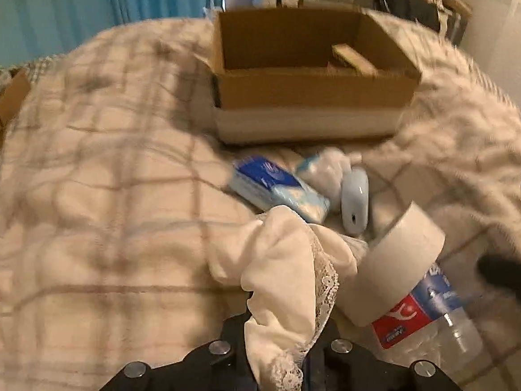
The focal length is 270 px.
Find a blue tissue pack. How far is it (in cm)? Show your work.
Position in the image: (268, 186)
Endpoints: (235, 166), (323, 220)
Apparent span = √((323 - 235)² + (220 - 166)²) = 103 px
True span ≈ 7.5 cm
Depth = focal length × true span / apparent span = 270 × 7.5 / 103 = 19.7 cm
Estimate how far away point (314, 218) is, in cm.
18.8
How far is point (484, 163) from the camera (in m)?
0.201
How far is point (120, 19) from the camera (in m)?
1.360
